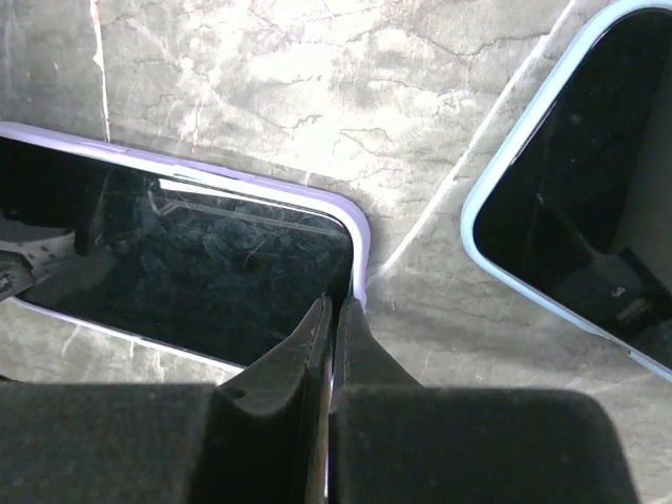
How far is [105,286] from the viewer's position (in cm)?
18.1

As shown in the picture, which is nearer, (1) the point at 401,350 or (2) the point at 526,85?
(2) the point at 526,85

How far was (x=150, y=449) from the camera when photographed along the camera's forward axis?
31 mm

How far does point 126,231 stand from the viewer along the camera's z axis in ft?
0.549

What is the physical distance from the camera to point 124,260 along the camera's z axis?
0.173m

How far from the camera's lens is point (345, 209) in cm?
14.2

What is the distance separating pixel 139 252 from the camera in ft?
0.557

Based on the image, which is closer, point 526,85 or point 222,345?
point 526,85

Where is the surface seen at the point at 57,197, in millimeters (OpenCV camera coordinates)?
(-102, -20, 169)

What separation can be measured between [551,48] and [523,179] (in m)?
0.033

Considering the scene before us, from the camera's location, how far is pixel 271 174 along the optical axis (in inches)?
5.93

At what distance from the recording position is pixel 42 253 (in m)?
0.182

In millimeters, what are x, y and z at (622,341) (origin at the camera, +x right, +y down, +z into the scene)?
(79, 25, 123)

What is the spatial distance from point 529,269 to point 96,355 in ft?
0.643

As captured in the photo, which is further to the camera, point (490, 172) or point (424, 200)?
point (424, 200)

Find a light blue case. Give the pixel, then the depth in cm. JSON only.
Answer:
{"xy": [656, 210], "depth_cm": 10.8}

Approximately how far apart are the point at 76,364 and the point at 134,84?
145 millimetres

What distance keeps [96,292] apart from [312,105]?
0.116 m
